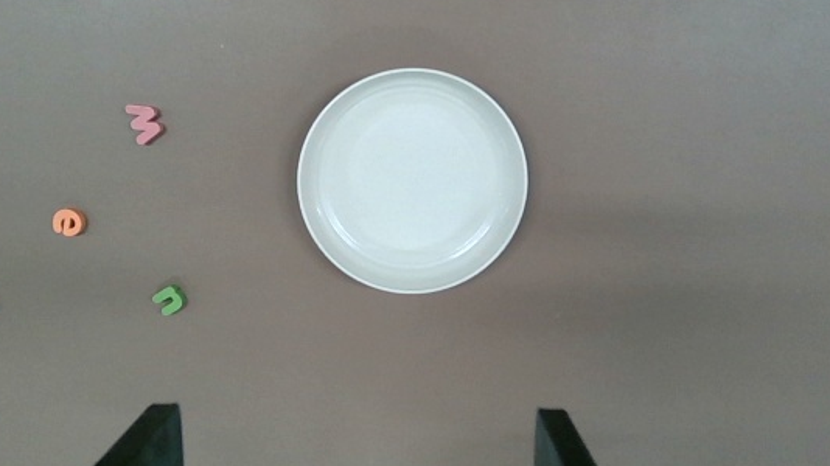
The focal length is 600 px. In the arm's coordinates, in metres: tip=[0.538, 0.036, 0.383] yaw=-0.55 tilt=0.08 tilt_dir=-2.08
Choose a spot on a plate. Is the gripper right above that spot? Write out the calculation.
Plate: pixel (411, 180)
Going straight down, the gripper lands at: (385, 185)
Gap right in the image ~ 0.023 m
Gap up in the image ~ 0.005 m
Image right, in the arm's axes = (cos(yaw), sin(yaw)) = (cos(-0.55), sin(-0.55)) = (0.853, -0.523)
Image up, in the arm's axes = (-sin(yaw), cos(yaw)) = (0.523, 0.853)
Move = gap right * image right + gap up * image up = 0.023 * (0.853, -0.523) + 0.005 * (0.523, 0.853) = (0.022, -0.008) m
Target = tip + move = (0.538, 0.036) + (0.022, -0.008) = (0.560, 0.028) m
Distance to move = sqrt(0.022**2 + (-0.008)**2) = 0.023 m
Lined up (within 0.02 m)? 0.023 >= 0.02, so no
